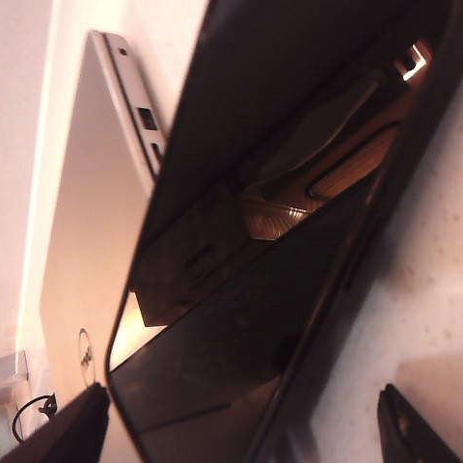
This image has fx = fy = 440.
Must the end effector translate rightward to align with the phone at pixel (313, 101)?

yes

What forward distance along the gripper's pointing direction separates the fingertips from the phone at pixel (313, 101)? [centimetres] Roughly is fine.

Looks like 4 cm.

